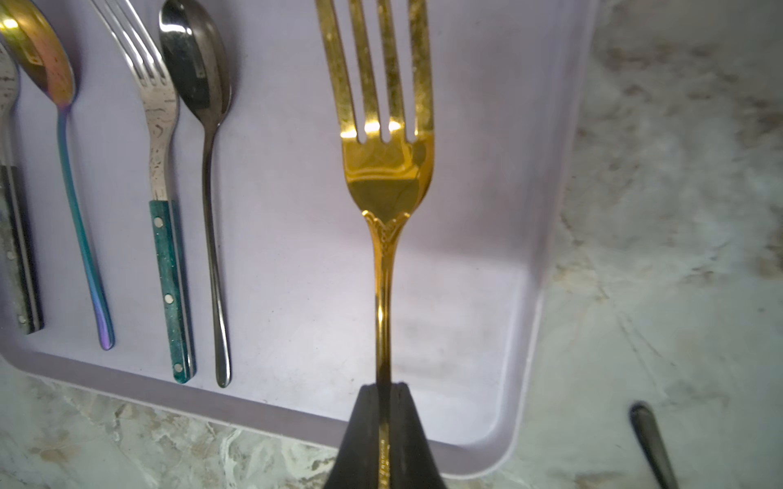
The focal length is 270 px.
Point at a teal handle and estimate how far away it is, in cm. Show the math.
Location: (167, 233)
Opposite edges: (161, 200), (187, 381)
Size in the image = √((187 - 161)² + (381 - 200)²) = 183 px
True size ≈ 11.3 cm
Depth = focal length · true size / size in the image = 270 · 11.3 / 183 = 16.7 cm
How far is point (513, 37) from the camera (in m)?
0.128
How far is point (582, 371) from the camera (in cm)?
14.9
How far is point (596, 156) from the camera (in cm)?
13.1
